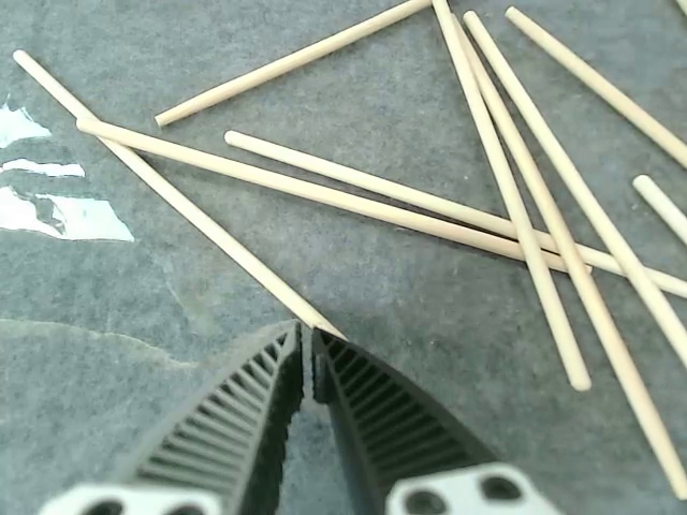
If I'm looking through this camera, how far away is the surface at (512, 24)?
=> 8.4 in
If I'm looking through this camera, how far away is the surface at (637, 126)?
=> 7.6 in
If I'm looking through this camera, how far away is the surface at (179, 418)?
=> 3.5 in
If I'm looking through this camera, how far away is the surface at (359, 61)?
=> 8.1 in
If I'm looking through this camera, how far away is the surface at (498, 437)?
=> 6.0 in
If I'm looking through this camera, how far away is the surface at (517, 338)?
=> 6.4 in
